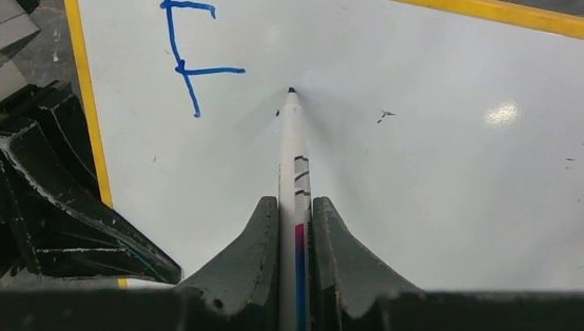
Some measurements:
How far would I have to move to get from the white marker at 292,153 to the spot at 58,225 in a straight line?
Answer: 0.172 m
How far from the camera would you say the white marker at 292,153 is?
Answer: 0.148 m
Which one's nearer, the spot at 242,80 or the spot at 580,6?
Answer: the spot at 242,80
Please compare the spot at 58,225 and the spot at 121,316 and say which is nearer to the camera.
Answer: the spot at 121,316
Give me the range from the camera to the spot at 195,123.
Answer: 0.206 m
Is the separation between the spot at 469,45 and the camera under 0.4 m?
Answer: yes
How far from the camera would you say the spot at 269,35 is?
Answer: 0.172 m
